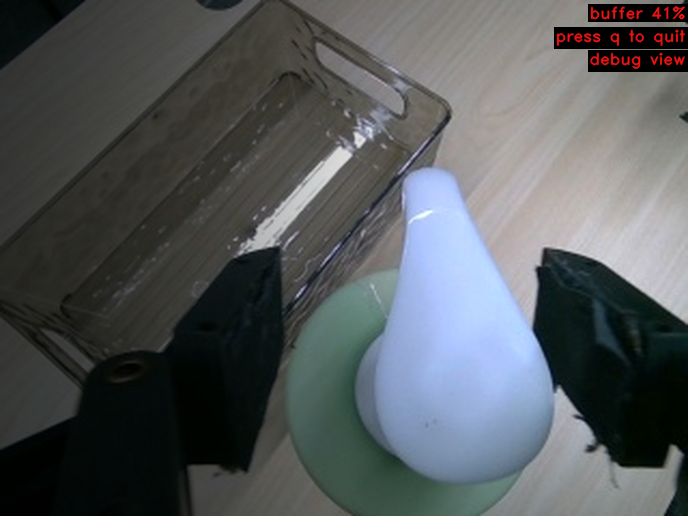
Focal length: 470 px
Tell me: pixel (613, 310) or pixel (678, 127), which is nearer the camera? pixel (613, 310)
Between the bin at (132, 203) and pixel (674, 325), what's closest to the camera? pixel (674, 325)
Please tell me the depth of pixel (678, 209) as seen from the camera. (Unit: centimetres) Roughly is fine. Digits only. 34
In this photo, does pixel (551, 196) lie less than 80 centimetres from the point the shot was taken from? yes
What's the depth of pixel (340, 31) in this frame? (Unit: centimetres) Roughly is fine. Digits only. 40
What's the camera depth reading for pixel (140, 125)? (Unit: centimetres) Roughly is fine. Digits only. 30
